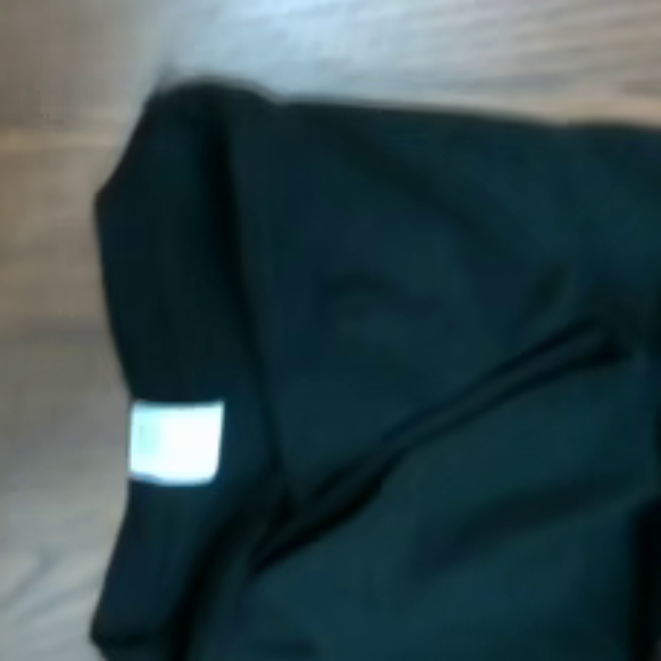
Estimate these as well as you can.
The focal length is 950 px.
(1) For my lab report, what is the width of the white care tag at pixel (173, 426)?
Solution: Looks like 3.2 centimetres.
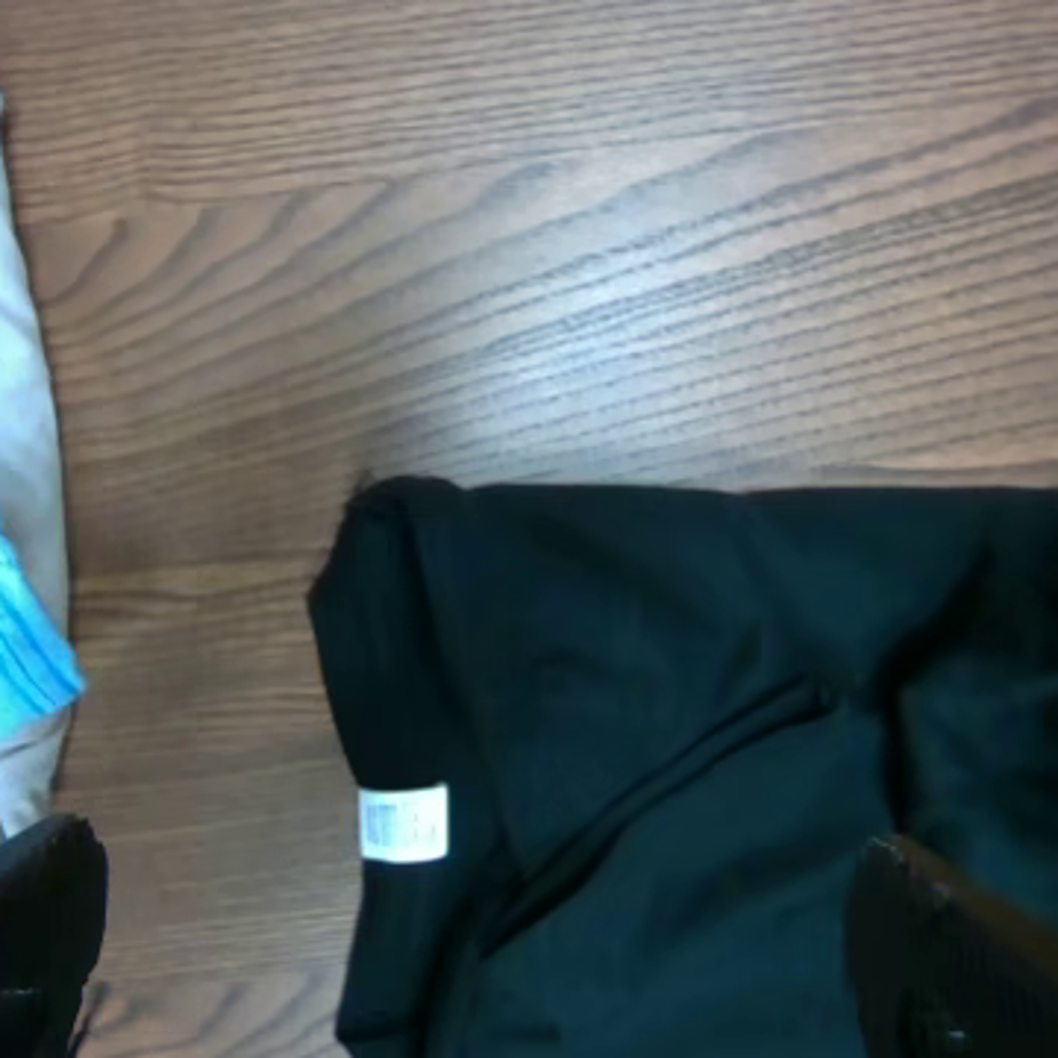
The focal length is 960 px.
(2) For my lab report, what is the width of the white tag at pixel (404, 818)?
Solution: Looks like 3.1 centimetres.
